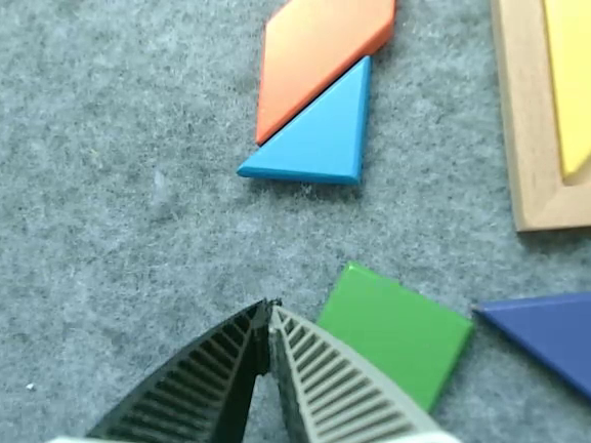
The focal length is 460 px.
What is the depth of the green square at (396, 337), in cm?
11.6
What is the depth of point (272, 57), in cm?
12.9
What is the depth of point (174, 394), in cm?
9.3
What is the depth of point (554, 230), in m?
0.121
